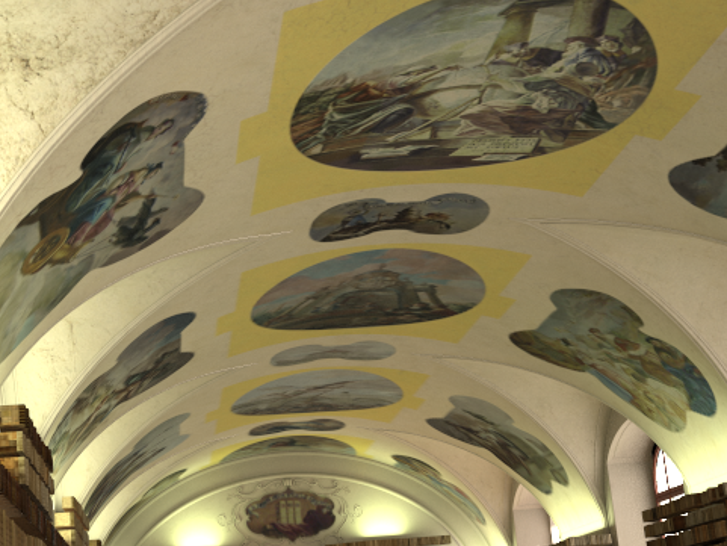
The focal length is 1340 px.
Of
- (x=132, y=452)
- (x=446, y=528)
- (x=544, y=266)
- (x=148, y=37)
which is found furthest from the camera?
(x=446, y=528)

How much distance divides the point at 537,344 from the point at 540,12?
37.0 ft

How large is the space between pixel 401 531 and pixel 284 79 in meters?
25.4

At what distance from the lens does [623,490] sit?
27761mm

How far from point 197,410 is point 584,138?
14.1 meters

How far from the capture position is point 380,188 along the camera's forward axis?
677 inches

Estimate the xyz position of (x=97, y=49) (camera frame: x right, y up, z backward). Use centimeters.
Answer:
(-218, 184, -1089)

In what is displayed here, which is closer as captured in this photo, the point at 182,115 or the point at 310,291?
the point at 182,115

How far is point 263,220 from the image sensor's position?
1717 cm

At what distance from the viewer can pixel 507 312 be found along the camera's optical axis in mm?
22510

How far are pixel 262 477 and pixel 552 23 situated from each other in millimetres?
25202

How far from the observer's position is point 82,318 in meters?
18.3

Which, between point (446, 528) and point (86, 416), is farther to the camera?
point (446, 528)

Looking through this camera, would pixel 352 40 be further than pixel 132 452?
No

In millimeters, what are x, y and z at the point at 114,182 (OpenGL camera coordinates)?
(-2473, 904, -13169)

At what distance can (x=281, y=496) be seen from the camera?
36.7 metres

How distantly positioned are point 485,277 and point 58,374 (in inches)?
267

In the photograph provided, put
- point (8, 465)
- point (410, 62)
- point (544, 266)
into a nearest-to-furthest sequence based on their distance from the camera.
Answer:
point (410, 62) < point (8, 465) < point (544, 266)

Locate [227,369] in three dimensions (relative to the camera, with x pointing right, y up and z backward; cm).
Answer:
(-256, -182, -2510)

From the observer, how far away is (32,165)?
1129cm

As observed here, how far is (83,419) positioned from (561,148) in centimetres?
908

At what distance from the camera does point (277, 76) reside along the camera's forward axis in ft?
42.7

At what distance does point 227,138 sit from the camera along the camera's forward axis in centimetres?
1395
